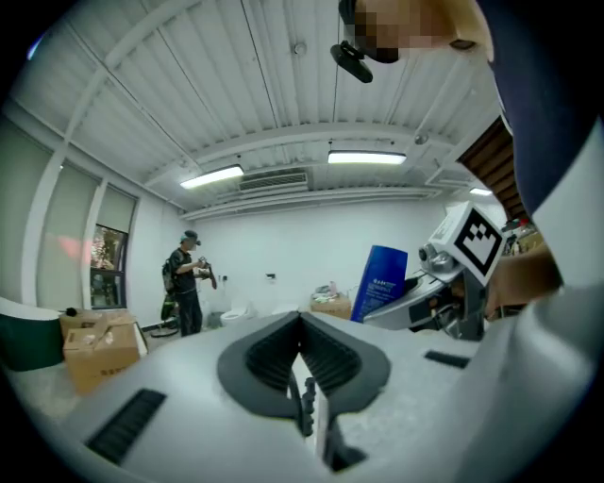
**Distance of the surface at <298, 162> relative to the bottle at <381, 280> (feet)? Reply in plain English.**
The Euclidean distance from the bottle at <381, 280> to the surface at <298, 162> measures 8.0 feet.

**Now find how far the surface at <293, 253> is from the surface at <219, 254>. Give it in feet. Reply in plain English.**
distance from the surface at <219, 254> to the surface at <293, 253> is roughly 5.6 feet

